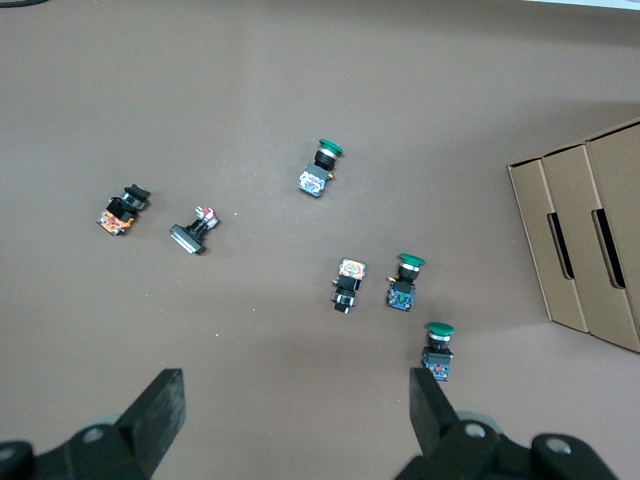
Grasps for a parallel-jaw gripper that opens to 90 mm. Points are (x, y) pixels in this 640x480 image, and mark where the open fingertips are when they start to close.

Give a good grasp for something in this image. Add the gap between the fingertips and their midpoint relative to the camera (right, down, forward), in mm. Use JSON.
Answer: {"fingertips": [[394, 309], [410, 252]], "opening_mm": 89, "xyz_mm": [118, 58, 574]}

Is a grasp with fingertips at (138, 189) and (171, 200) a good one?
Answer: No

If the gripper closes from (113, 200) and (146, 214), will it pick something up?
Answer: Yes

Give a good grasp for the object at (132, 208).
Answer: [[119, 183], [141, 238]]

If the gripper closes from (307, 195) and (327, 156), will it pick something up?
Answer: No

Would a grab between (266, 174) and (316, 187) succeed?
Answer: No

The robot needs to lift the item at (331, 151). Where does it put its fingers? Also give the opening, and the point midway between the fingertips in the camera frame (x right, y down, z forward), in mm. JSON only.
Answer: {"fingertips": [[304, 161], [337, 178]], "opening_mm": 56, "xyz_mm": [-2, -106, 572]}

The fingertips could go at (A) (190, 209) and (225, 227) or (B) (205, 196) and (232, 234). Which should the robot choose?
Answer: A

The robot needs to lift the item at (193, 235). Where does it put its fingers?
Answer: [[196, 202], [196, 257]]

